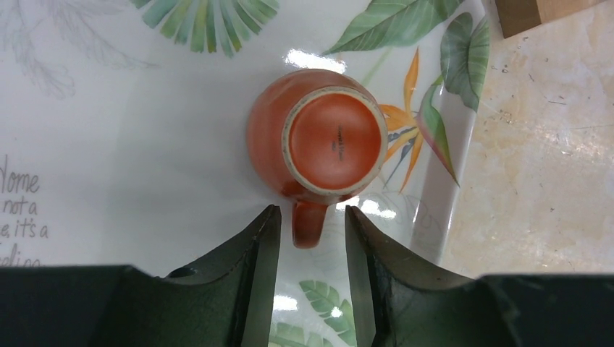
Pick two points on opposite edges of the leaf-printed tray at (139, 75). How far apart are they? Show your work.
Physical size ≈ 21.0 cm
Edge pixels: (29, 173), (462, 173)
Size in pixels = 462 − 29 = 433 px
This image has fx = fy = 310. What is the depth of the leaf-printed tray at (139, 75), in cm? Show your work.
Depth = focal length × physical size ÷ size in pixels = 310 × 21.0 ÷ 433 = 15.0 cm
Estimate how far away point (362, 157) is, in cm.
11.0
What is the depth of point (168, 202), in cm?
15.5
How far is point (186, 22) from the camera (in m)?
0.146
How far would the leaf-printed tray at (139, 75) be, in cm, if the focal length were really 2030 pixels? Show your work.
Depth = focal length × physical size ÷ size in pixels = 2030 × 21.0 ÷ 433 = 98.5 cm
